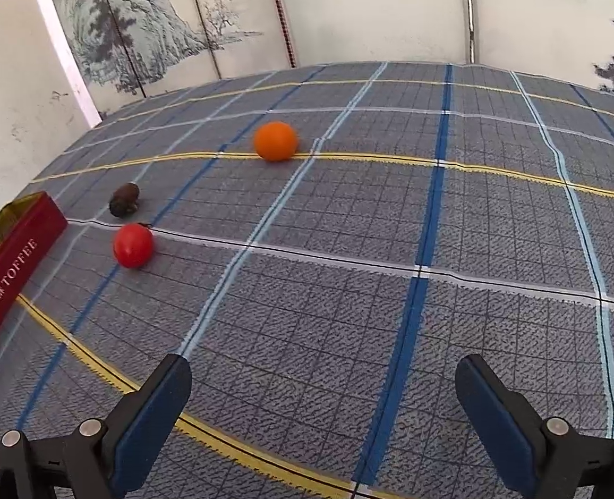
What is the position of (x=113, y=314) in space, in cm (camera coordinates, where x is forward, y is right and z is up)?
(18.5, -12.8, -4.1)

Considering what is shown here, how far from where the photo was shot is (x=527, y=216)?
0.550 ft

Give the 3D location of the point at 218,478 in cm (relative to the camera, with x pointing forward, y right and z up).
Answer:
(10.5, -3.8, -9.2)

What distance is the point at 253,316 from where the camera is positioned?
0.531ft

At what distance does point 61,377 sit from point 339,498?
0.600ft

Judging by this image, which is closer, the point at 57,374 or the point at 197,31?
the point at 57,374

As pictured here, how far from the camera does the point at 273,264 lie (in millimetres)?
185

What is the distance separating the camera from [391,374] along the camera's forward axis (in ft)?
0.405

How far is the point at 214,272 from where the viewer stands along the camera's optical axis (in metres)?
0.190

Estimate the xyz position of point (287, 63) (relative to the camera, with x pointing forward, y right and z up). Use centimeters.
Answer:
(86.3, -6.4, 55.6)

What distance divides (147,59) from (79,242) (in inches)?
53.75

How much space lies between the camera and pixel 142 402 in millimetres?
72

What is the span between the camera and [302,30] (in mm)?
750

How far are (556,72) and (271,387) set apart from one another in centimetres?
83.7

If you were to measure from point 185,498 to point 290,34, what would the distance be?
3.193ft

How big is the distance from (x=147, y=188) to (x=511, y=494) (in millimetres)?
356

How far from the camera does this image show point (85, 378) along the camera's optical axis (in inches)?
6.01

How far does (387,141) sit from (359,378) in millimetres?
203

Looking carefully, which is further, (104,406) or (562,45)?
(562,45)

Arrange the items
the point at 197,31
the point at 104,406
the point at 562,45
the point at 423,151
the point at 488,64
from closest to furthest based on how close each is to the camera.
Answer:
1. the point at 104,406
2. the point at 423,151
3. the point at 562,45
4. the point at 488,64
5. the point at 197,31

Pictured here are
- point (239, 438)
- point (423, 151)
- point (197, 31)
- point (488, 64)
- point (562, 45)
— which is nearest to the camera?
point (239, 438)

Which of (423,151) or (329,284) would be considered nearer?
(329,284)

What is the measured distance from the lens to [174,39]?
1080 mm
